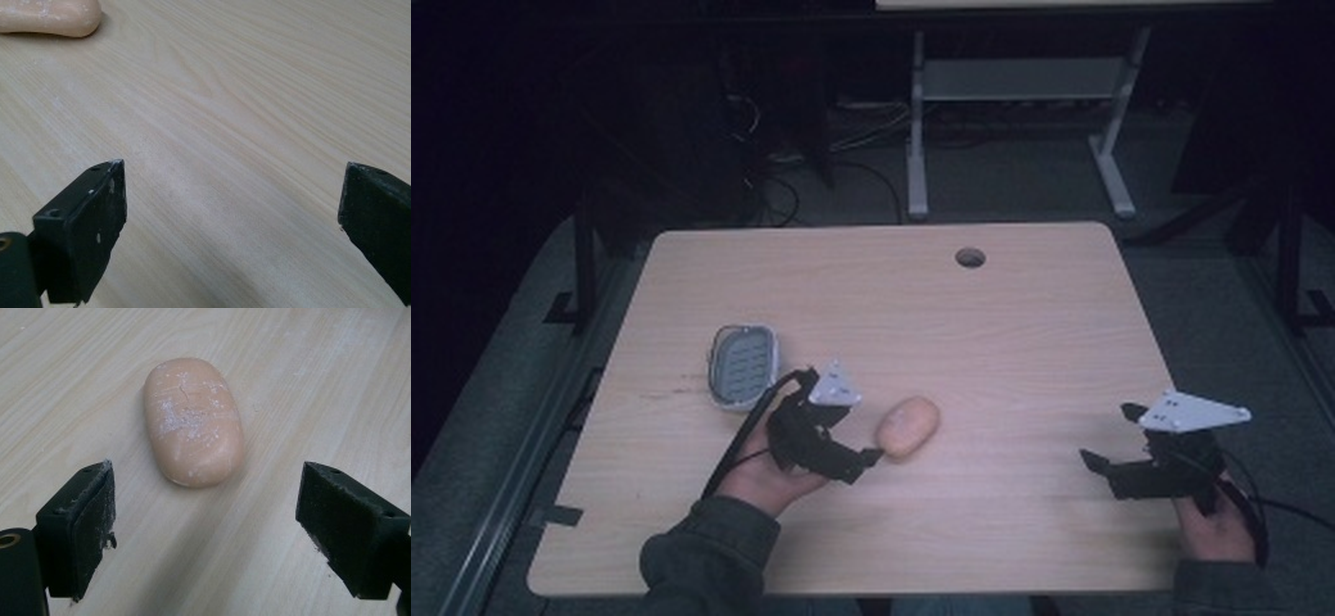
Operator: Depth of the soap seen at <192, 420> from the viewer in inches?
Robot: 6.4 inches
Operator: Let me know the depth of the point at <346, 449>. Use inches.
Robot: 7.6 inches
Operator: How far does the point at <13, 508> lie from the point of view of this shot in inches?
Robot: 6.3 inches
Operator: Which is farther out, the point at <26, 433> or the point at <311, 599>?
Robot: The point at <26, 433>
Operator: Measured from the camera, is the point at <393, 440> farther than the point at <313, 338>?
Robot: No
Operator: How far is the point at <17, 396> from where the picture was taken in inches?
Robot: 7.5 inches
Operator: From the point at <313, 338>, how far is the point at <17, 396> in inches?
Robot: 9.3 inches
